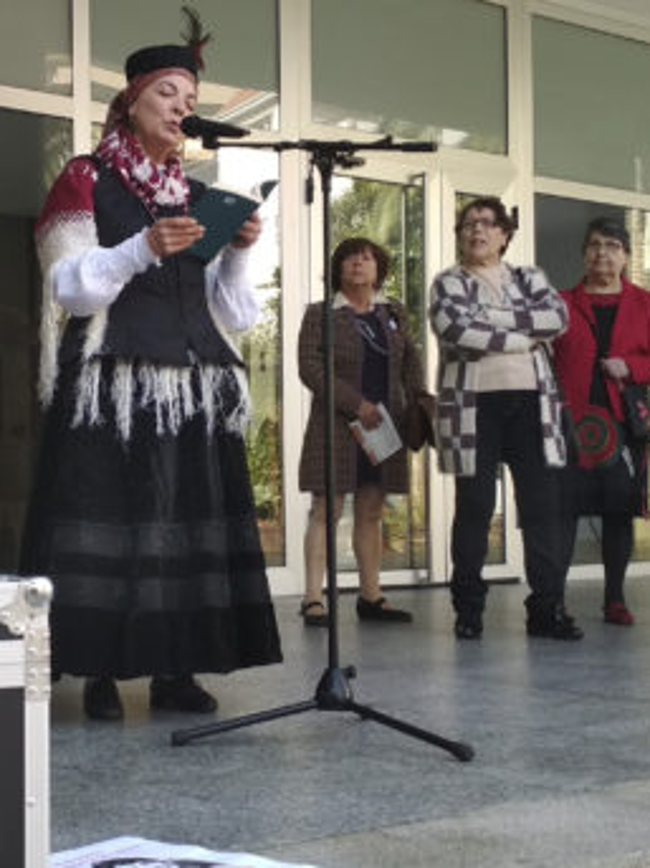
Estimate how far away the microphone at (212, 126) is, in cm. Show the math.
Edges: (182, 130), (249, 130)
Actual size across the view ≈ 14.8 cm
Apparent size = 249 - 182 = 67 px
Focal length ≈ 1450 px
Distance from the camera = focal length · actual size / apparent size = 1450 · 14.8 / 67 = 320.3 cm
